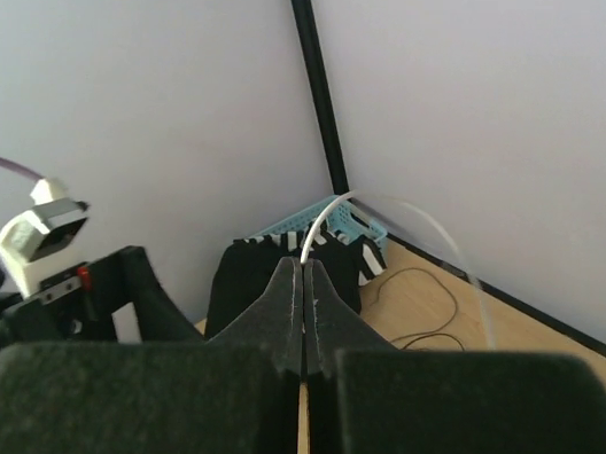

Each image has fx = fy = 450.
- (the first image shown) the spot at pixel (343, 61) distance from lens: 0.867 metres.
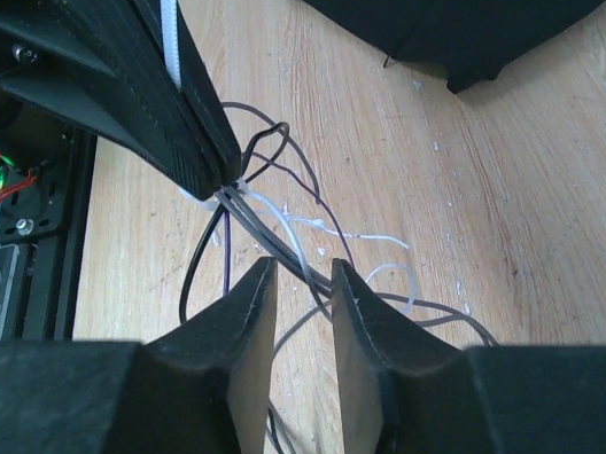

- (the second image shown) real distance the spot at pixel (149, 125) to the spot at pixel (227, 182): 0.025 metres.
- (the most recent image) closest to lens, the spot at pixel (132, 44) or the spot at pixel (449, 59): The spot at pixel (132, 44).
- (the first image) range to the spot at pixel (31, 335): 0.314 metres.
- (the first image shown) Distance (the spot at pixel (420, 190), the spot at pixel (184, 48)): 0.519 metres.
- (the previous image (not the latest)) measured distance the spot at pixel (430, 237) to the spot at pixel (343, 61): 0.407 metres.
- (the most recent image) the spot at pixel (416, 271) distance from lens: 0.317 metres.
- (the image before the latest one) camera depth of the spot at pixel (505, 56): 0.586 metres.
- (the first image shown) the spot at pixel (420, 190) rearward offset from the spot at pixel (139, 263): 0.476 metres.
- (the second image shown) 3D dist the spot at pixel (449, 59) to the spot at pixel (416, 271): 0.176 metres.
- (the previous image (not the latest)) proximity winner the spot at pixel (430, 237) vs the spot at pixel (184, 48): The spot at pixel (184, 48).
